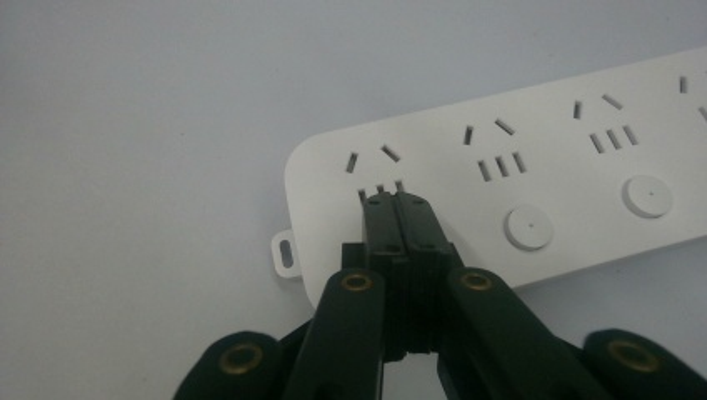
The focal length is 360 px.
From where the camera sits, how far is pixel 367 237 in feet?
0.260

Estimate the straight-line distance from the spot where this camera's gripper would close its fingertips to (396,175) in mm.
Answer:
18

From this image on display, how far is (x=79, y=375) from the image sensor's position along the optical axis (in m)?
0.129

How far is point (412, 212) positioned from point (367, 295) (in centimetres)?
2.6

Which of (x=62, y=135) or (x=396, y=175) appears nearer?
(x=396, y=175)

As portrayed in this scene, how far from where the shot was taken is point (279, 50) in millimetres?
179

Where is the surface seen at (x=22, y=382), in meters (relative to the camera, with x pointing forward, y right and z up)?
(0.129, -0.118, -0.065)

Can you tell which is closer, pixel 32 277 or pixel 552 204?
pixel 552 204

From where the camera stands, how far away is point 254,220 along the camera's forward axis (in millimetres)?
149

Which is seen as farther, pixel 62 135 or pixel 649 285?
pixel 62 135

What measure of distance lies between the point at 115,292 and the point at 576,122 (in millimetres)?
183

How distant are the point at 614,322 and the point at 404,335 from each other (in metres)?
0.106

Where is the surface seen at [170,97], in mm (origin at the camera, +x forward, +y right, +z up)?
(171, -86, 48)

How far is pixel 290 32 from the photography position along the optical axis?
18.4 cm

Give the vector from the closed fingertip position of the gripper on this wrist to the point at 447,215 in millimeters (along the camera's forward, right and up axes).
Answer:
(4, 22, 1)

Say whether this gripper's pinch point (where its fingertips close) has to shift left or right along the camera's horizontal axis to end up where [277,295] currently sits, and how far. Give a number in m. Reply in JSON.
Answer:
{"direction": "left", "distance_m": 0.038}

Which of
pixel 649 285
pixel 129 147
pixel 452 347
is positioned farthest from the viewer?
pixel 129 147

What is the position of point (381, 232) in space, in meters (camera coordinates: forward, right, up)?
(0.080, 0.006, -0.007)

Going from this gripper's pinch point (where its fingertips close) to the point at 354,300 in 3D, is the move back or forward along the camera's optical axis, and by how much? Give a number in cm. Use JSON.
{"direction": "back", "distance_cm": 4.7}

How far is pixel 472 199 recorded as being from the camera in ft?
0.388

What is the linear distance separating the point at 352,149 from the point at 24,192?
0.144m

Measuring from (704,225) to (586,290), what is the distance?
0.042 metres

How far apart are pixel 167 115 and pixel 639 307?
0.213 m

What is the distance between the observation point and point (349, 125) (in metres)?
0.164

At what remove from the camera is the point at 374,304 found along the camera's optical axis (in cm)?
6.4

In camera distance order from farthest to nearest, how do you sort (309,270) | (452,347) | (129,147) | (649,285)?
1. (129,147)
2. (649,285)
3. (309,270)
4. (452,347)

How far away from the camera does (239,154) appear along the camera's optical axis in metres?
0.160
